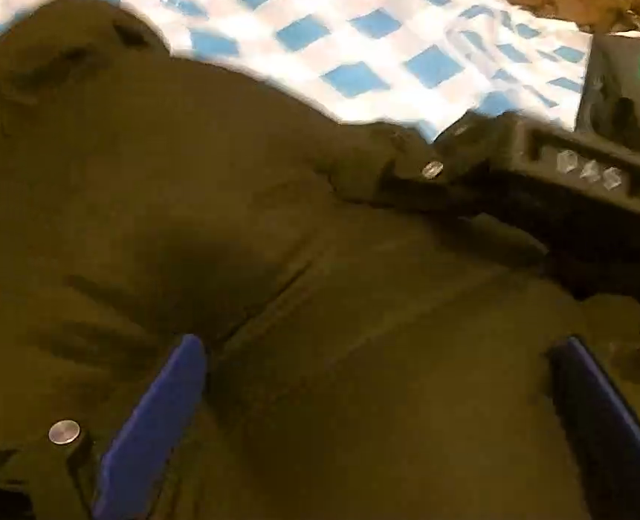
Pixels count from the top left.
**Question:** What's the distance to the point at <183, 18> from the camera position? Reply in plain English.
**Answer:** The point at <183, 18> sits about 45.2 cm away.

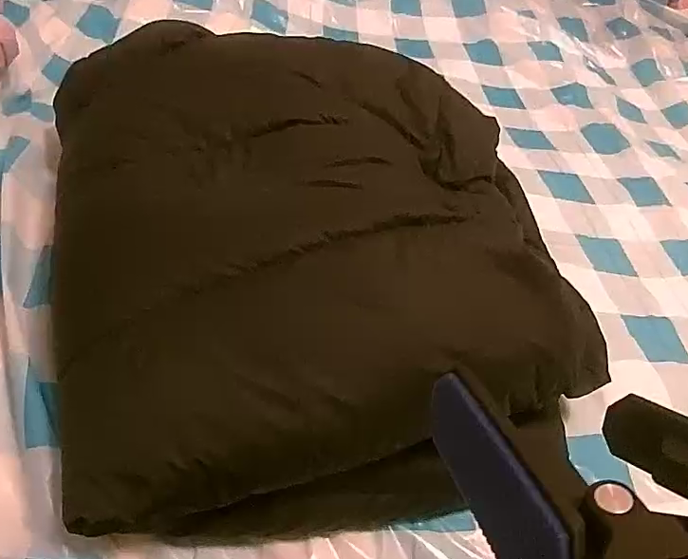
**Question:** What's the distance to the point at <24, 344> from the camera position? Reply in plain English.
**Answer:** The point at <24, 344> sits about 29.5 cm away.

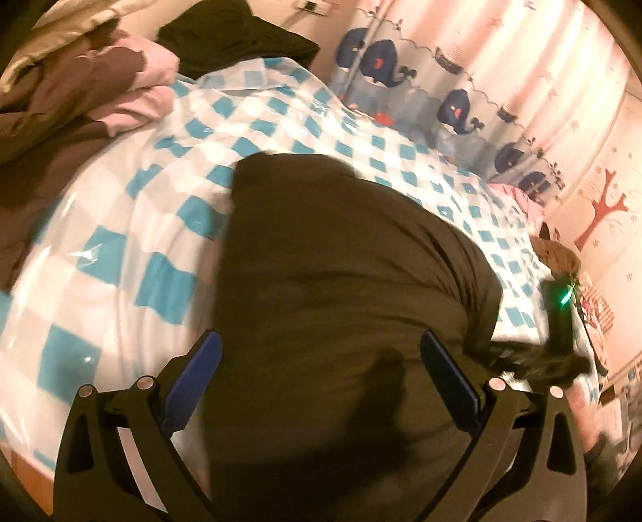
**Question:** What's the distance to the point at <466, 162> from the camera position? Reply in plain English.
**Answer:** The point at <466, 162> sits about 105.2 cm away.

